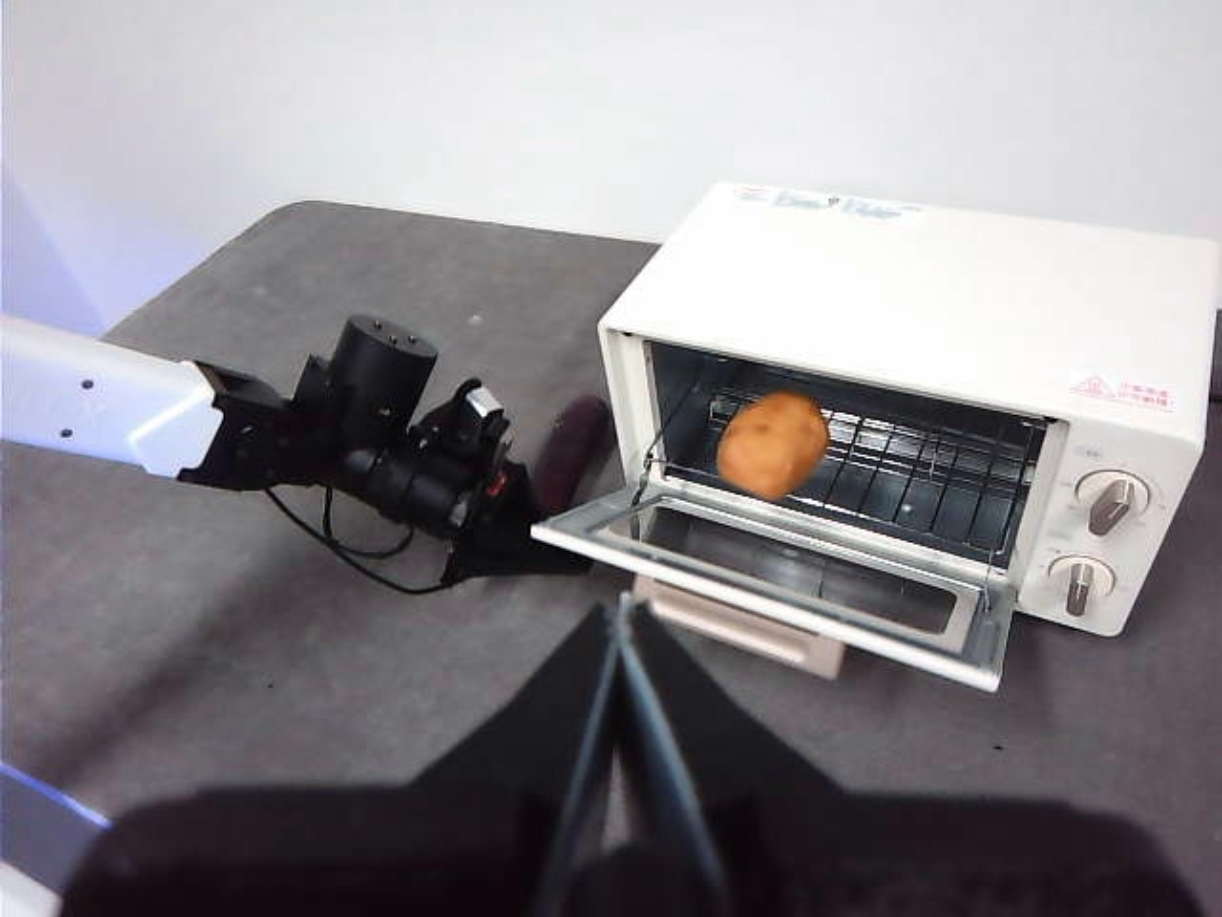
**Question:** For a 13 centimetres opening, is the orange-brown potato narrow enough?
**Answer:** yes

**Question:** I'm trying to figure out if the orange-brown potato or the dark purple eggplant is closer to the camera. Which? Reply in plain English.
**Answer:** The nearer one is the orange-brown potato.

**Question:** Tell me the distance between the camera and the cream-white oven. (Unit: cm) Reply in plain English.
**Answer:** Estimated at 58.6 centimetres.

